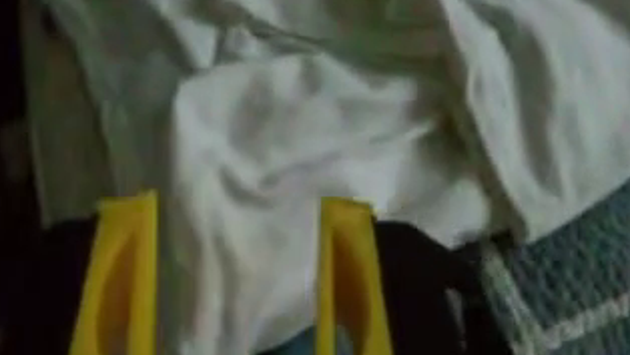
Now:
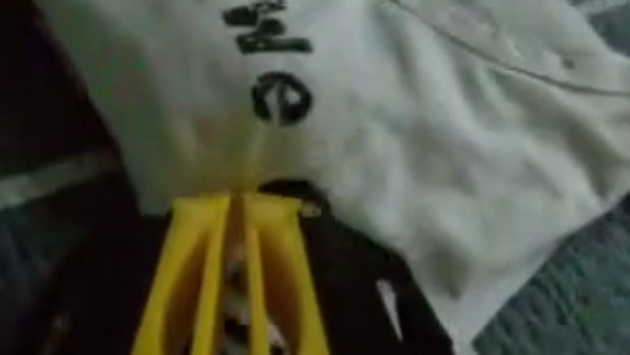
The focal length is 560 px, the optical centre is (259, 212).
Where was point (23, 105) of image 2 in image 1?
hidden
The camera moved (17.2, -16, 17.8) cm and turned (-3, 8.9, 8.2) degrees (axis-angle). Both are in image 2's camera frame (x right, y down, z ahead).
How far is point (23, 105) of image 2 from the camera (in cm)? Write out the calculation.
In image 1: hidden, so can't triangulate
Depth ≈ 27.2 cm
